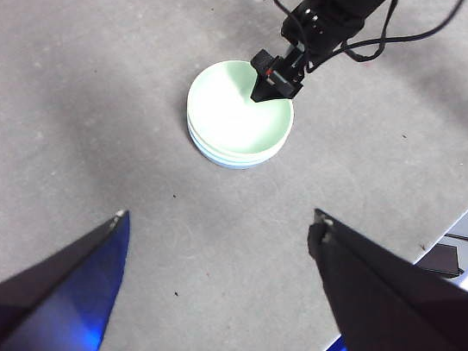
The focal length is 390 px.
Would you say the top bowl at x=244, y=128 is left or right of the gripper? right
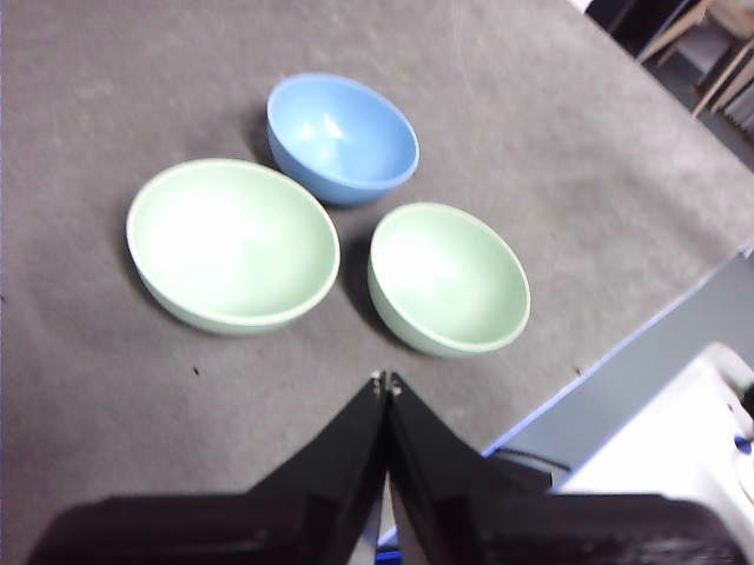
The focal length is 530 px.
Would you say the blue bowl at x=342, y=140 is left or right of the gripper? left
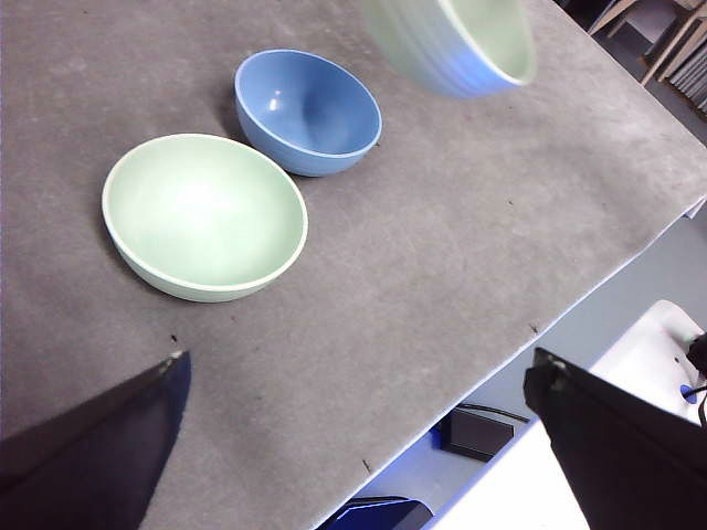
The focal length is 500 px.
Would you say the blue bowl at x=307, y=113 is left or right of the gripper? left
